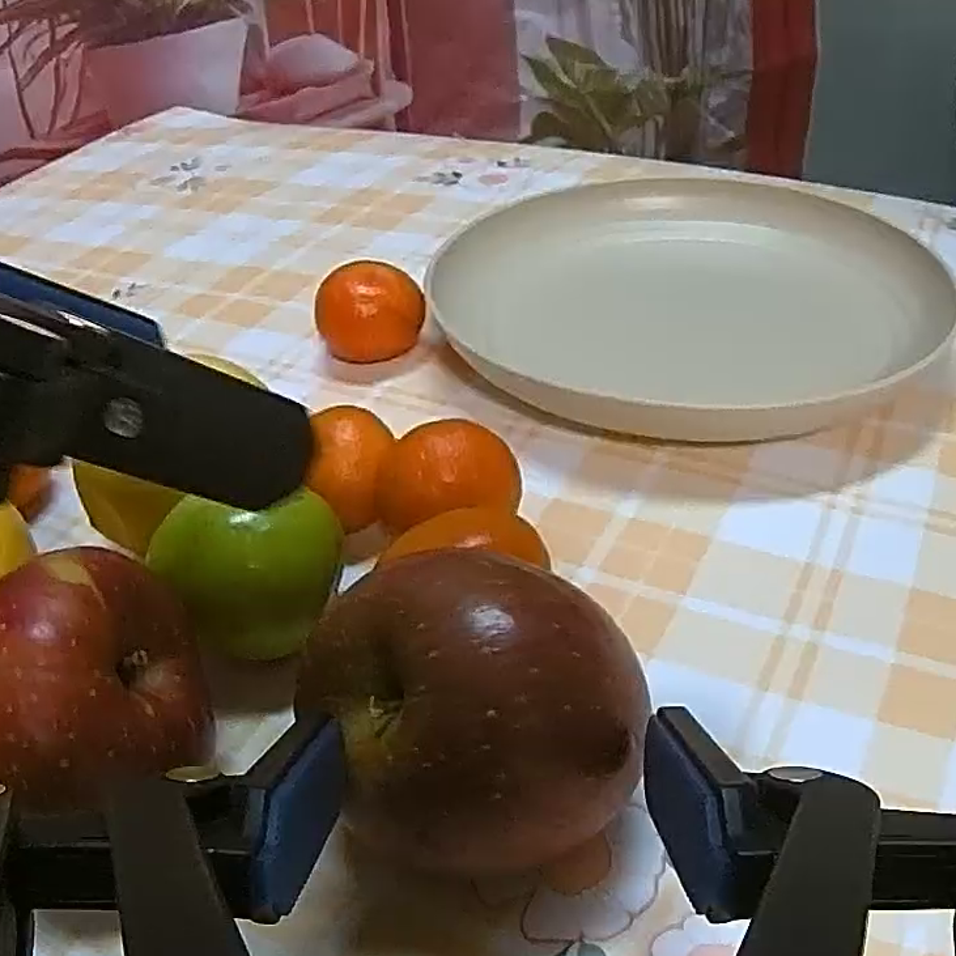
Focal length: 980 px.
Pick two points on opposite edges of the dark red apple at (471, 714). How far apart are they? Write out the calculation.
Actual span ≈ 4.9 cm
Edge pixels: (442, 875), (500, 554)
Apparent span = √((500 - 442)² + (875 - 554)²) = 326 px
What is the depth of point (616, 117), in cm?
95.9
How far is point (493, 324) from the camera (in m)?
0.360
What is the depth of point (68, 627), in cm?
18.0
